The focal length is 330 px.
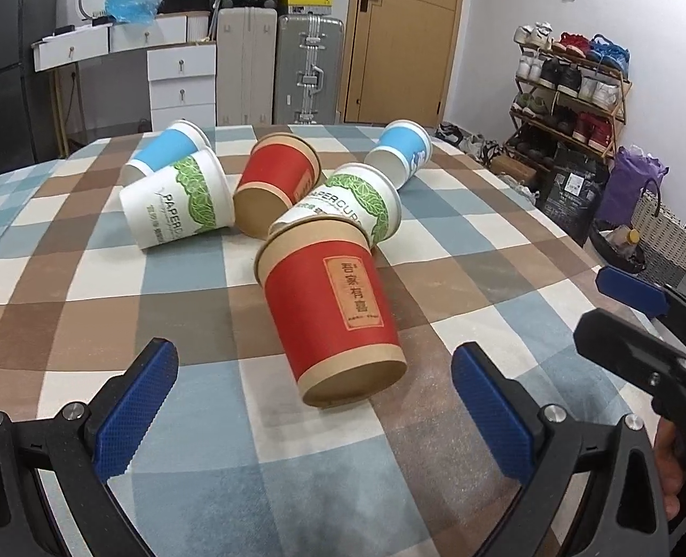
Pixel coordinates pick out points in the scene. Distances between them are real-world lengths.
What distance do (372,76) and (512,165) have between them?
131.5cm

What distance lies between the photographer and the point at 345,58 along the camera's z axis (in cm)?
208.0

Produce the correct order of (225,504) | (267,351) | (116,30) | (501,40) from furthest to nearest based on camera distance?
1. (501,40)
2. (116,30)
3. (267,351)
4. (225,504)

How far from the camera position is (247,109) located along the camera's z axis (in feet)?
5.07

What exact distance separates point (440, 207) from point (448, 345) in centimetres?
22.0

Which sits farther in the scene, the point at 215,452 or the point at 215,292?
the point at 215,292

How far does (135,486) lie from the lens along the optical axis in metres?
0.12

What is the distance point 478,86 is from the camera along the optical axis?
234.7 cm

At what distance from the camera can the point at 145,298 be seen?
22.2 centimetres

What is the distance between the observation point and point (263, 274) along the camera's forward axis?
19.7cm

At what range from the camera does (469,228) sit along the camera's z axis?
0.37 metres

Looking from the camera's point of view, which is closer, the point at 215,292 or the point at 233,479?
the point at 233,479

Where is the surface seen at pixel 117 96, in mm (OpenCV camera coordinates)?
(-1494, -1196, 1552)

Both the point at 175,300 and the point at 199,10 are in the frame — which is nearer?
the point at 175,300

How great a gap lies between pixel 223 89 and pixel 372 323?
5.677ft

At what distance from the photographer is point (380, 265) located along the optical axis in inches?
11.48

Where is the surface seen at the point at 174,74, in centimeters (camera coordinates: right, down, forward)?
(-84.5, -103.3, 127.4)

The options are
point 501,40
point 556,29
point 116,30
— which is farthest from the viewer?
point 501,40

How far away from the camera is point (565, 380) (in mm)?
215

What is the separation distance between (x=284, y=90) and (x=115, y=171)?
4.699 feet

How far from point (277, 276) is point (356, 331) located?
5.8 cm

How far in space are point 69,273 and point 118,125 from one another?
2.19m

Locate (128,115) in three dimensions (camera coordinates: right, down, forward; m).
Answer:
(-1.436, -1.084, 1.669)
